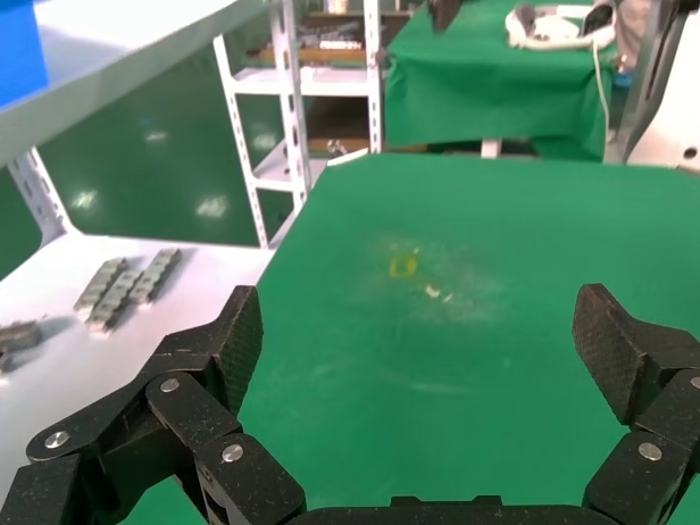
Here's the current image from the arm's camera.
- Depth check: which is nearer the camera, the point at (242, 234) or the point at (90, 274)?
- the point at (90, 274)
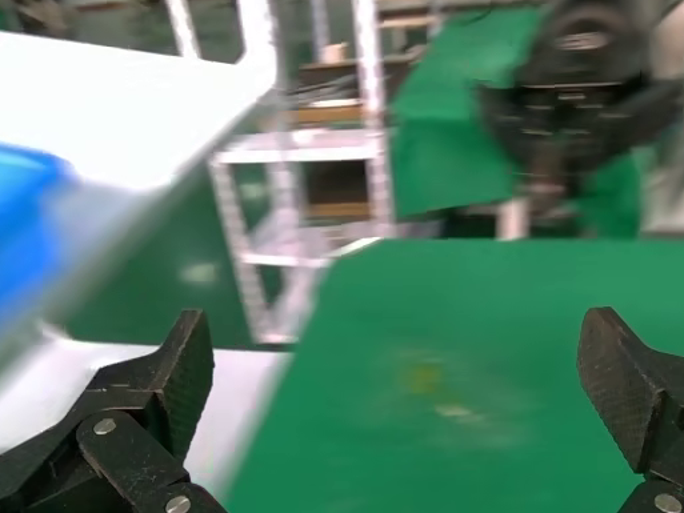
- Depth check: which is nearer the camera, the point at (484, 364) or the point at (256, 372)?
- the point at (484, 364)
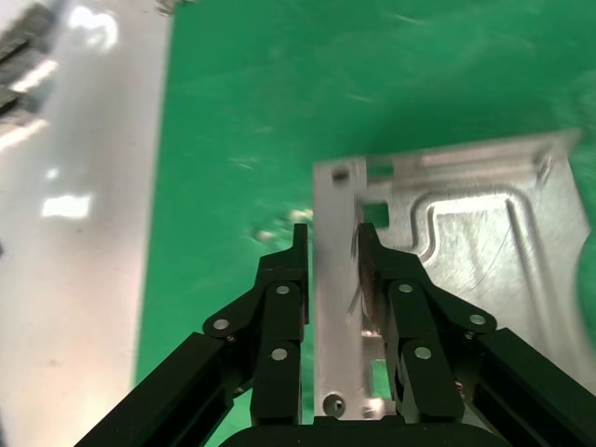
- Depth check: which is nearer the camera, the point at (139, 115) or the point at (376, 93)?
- the point at (376, 93)
